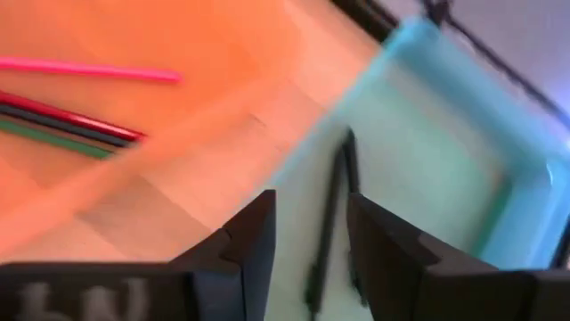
Along the approach direction, how far must the gripper still advance to reach the orange bin at pixel column 223, row 40?
17.6 centimetres

What's the left-right separation from the fingertips to the orange bin at pixel column 223, row 40?
left 6.4 centimetres

Up or down, in the image from the gripper's camera, to point the fingers at the orange bin at pixel column 223, row 40?
up

